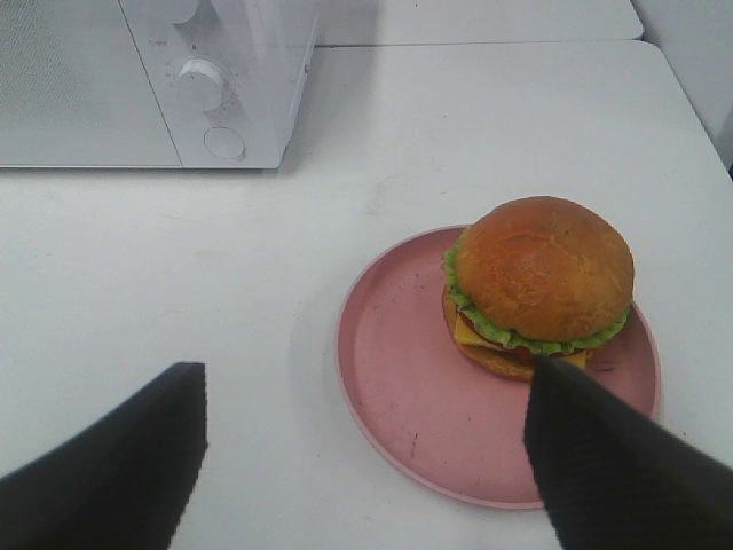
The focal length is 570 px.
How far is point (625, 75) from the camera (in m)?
0.630
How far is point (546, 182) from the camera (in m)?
0.519
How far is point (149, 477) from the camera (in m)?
0.091
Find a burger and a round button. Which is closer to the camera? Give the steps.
Burger: pixel (541, 272), depth: about 32.9 cm
Round button: pixel (222, 142), depth: about 51.1 cm
Compare the depths: 32.9 < 51.1
Closer to the camera: burger
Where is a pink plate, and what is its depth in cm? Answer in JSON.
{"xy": [439, 415], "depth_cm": 37.2}
